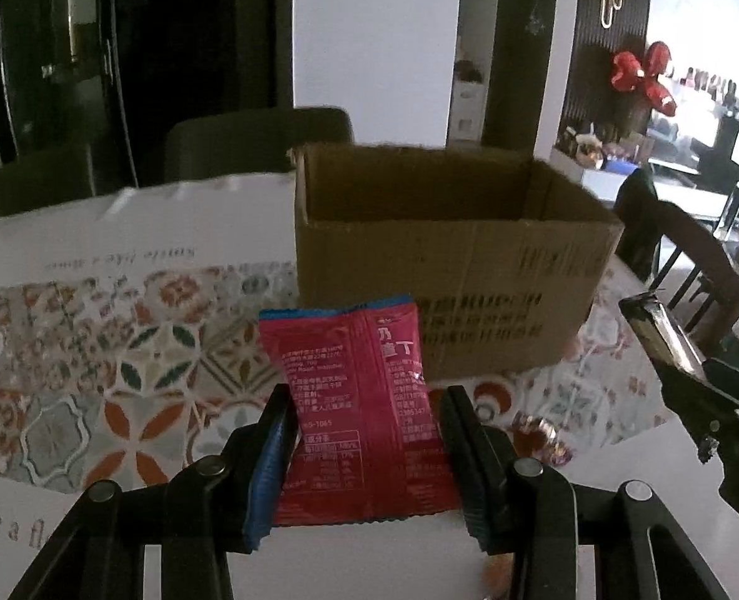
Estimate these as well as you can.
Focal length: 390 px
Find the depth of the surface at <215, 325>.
352 mm
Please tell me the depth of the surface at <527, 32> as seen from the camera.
2294 mm
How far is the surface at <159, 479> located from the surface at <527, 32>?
3341 mm
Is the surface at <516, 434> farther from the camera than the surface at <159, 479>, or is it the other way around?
The surface at <516, 434>
